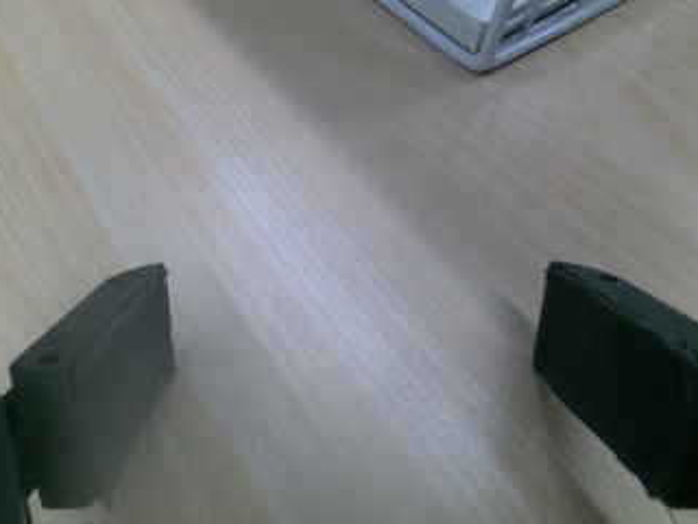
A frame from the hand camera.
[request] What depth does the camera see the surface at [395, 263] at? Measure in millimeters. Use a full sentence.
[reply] The picture puts the surface at [395, 263] at a depth of 115mm.
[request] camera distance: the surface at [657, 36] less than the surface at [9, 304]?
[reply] no
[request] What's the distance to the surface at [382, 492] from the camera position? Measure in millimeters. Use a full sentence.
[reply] From the look of it, the surface at [382, 492] is 91mm from the camera.
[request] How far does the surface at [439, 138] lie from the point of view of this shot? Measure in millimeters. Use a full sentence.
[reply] From the look of it, the surface at [439, 138] is 135mm from the camera.
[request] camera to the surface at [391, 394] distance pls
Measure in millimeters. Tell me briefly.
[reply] The depth at the surface at [391, 394] is 100mm.
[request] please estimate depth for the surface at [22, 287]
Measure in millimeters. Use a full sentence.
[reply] The surface at [22, 287] has a depth from the camera of 106mm.
